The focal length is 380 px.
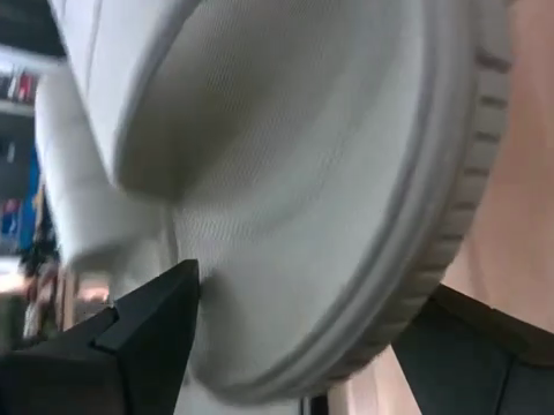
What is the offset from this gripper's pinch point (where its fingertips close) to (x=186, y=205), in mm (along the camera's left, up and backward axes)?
(33, 21, -10)

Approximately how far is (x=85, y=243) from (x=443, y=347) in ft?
0.357

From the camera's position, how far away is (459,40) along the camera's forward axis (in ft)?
0.197

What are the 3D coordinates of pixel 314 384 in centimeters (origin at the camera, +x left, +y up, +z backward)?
(-0.8, -3.7, -7.7)

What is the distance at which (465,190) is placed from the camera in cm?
6.3

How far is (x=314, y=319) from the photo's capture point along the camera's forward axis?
72 millimetres

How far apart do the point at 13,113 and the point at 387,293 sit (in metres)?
3.190

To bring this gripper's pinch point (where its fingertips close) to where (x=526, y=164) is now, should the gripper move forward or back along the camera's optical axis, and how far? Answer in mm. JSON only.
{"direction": "forward", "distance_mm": 88}

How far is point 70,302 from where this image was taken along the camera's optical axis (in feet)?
7.940

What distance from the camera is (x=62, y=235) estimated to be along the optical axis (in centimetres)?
12.7

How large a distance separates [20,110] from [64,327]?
5.166 ft

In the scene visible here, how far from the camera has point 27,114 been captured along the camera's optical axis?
2583 mm

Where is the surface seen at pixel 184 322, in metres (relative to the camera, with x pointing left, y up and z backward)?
(0.022, -0.027, -0.087)

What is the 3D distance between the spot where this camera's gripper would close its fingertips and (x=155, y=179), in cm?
5.2

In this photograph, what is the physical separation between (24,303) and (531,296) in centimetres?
338.5

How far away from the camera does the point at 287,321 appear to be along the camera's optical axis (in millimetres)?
78

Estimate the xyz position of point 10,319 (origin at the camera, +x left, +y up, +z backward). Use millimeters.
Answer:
(2059, -872, -2743)

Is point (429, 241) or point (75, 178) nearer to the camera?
point (429, 241)

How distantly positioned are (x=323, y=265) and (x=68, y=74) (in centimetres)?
12.3

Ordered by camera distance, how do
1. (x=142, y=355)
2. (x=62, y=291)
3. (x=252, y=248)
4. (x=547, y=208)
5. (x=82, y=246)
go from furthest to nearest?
1. (x=62, y=291)
2. (x=547, y=208)
3. (x=82, y=246)
4. (x=252, y=248)
5. (x=142, y=355)

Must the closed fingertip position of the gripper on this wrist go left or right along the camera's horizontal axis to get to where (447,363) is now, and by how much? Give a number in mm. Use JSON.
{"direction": "right", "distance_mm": 30}

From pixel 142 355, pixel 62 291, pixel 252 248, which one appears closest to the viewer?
pixel 142 355

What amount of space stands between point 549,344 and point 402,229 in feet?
0.099

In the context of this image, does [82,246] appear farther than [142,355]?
Yes

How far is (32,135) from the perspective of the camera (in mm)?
2583

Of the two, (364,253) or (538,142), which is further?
(538,142)

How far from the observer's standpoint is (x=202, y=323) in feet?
0.330
